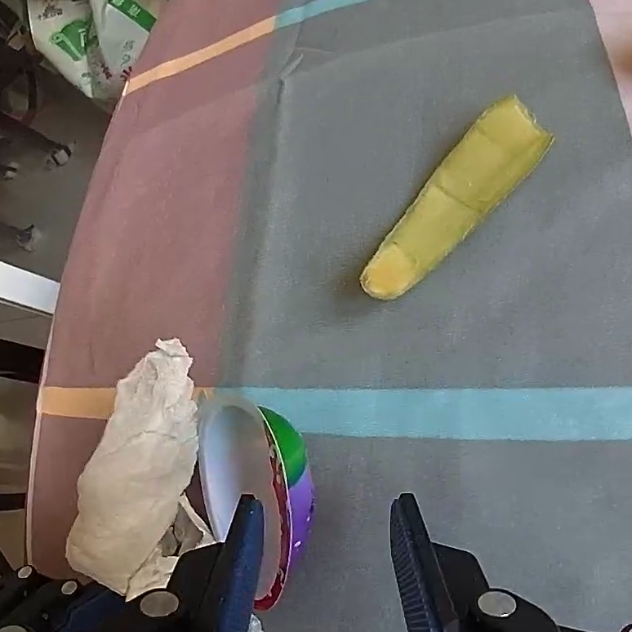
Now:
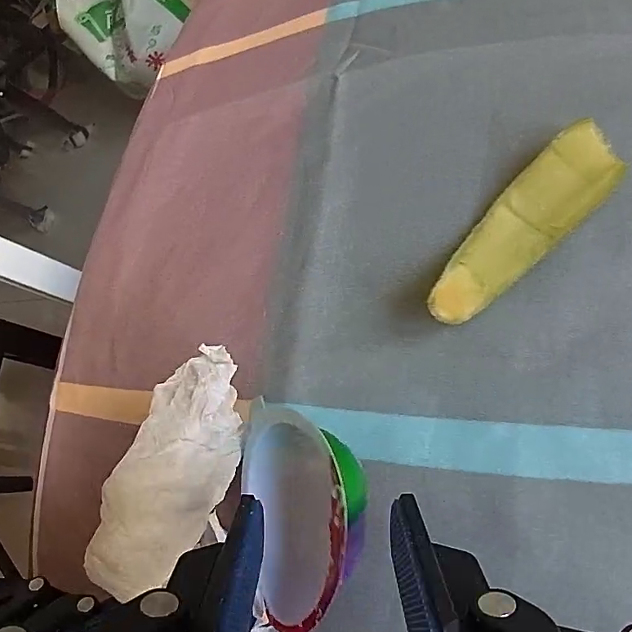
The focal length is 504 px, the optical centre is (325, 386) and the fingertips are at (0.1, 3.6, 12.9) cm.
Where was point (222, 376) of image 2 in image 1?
[179, 368]
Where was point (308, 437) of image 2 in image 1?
[251, 416]
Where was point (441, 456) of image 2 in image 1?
[386, 426]
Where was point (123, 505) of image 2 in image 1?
[98, 497]
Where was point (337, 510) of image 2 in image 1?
[278, 479]
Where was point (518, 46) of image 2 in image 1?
[450, 34]
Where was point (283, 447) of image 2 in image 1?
[233, 429]
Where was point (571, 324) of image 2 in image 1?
[504, 292]
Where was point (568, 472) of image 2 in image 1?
[510, 432]
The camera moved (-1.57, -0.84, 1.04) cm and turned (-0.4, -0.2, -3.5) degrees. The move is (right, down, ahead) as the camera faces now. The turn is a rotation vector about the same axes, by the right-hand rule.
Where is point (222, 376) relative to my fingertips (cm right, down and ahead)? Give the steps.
Match in image 1: (179, 368)
Lens distortion: too large to triangulate
Depth by eye ≈ 15.5 cm
Right of the camera = (x − centre x) × depth / focal length = (222 − 325) × 15.5 / 504 = -3.2 cm
Down from the camera = (y − centre y) × depth / focal length = (376 − 386) × 15.5 / 504 = -0.3 cm
From the fingertips = (right, down, depth) − fingertips = (-3.2, -0.3, 15.5) − (0.1, 3.6, 12.9) = (-3.3, -3.9, 2.6) cm
Between the fingers? no
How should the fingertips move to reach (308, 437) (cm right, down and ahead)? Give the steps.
Match in image 1: (251, 416)
Lens distortion: small
With the camera's turn undone = (251, 416) rotated by (0.4, 0.2, 3.5) degrees = (251, 408)
Parallax in x = 251 − 308 = -57 px
Pixels from centre = 251 − 325 = -74 px
Depth = (focal length × move right − pixels from centre × move ahead) / parallax = (504 × (-1.57) − (-74) × 1.04) / (-57) = (-791.28 − (-76.96)) / (-57) = -714.32 / (-57) = 12.5 cm
Right of the camera = (x − centre x) × depth / focal length = (308 − 325) × 12.5 / 504 = -0.4 cm
Down from the camera = (y − centre y) × depth / focal length = (437 − 386) × 12.5 / 504 = 1.3 cm
From the fingertips = (right, down, depth) − fingertips = (-0.4, 1.3, 12.5) − (0.1, 3.6, 12.9) = (-0.5, -2.3, -0.4) cm
Between the fingers? no
